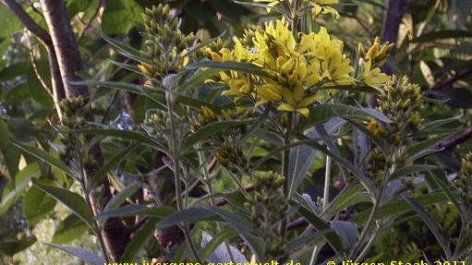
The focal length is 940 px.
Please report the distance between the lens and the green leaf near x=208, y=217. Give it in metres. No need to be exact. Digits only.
0.79
